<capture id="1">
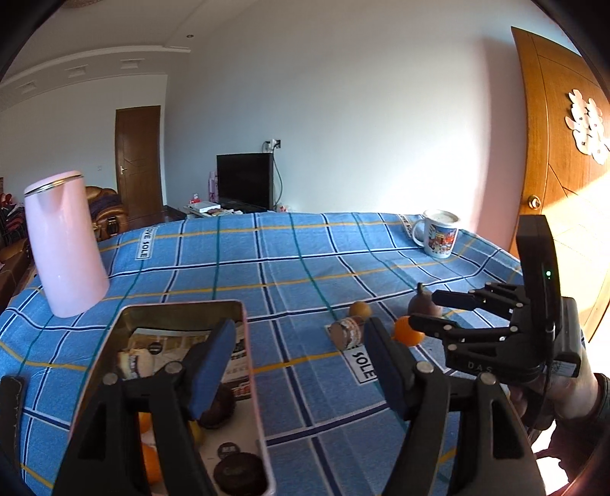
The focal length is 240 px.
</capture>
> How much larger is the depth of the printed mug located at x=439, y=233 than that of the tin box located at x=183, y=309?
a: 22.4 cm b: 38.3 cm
a
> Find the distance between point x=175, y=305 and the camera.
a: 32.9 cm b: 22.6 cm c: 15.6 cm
b
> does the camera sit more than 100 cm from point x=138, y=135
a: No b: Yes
b
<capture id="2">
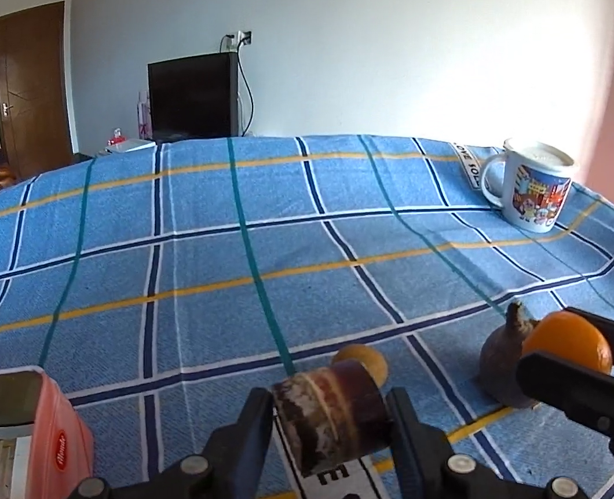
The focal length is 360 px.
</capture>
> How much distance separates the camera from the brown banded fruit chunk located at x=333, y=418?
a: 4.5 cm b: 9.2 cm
b
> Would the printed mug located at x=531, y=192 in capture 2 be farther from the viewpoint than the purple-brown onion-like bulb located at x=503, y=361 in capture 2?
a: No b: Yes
b
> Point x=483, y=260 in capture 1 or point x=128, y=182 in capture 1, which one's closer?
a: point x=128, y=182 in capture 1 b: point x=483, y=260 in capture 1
b
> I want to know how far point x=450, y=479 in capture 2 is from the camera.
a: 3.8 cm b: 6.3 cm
b
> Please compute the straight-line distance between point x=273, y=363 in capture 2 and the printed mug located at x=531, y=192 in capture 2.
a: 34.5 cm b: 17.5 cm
a
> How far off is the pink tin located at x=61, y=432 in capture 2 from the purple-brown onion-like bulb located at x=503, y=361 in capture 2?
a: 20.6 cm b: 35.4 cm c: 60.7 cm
a
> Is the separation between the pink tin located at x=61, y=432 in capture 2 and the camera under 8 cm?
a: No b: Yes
a
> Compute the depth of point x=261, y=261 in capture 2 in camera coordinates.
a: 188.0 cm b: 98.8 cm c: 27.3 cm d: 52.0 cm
c
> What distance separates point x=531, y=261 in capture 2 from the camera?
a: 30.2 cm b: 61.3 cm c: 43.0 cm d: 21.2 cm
a
